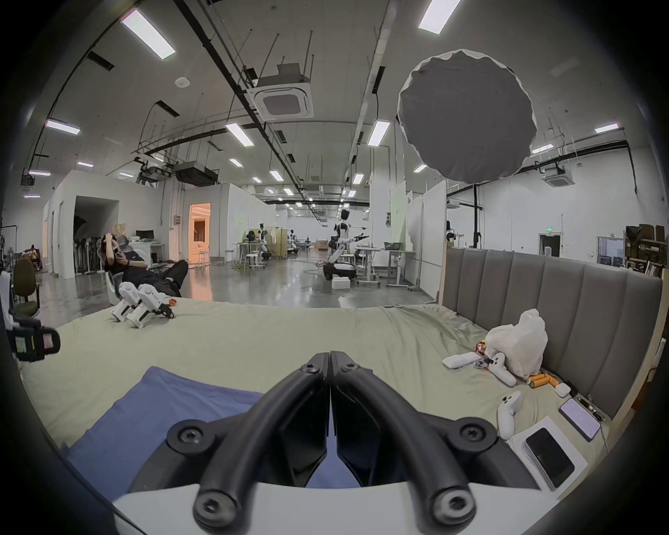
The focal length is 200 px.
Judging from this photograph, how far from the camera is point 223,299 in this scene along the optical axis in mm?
2817

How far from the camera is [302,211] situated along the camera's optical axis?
748.0 centimetres

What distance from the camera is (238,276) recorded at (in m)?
4.447

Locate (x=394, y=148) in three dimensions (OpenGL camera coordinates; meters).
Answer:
(1.972, 3.928, -5.556)

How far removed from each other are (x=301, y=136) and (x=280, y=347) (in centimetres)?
718.7

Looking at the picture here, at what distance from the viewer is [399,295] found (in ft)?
10.382

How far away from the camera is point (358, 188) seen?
23.715ft

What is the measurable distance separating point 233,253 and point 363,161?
18.577 feet

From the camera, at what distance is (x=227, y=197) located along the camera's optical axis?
612.7 cm

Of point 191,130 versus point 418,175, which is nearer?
point 191,130

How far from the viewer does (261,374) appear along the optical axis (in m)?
0.463

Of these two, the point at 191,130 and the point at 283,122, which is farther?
the point at 283,122

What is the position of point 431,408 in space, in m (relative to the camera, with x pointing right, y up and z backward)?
(0.218, -0.317, -0.341)

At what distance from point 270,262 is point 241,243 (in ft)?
3.852

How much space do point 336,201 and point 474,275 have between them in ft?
22.860

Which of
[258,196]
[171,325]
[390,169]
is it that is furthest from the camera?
[258,196]

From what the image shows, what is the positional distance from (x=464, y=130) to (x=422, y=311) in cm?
104.0

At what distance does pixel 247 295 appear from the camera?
3088mm

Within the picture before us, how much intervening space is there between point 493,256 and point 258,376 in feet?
3.154

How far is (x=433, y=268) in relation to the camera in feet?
9.119

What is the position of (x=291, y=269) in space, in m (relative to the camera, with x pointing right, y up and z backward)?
(-1.206, -0.034, -5.463)

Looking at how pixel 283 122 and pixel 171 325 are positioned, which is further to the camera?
pixel 283 122

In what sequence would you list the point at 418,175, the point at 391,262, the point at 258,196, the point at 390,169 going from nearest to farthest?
the point at 391,262, the point at 390,169, the point at 418,175, the point at 258,196
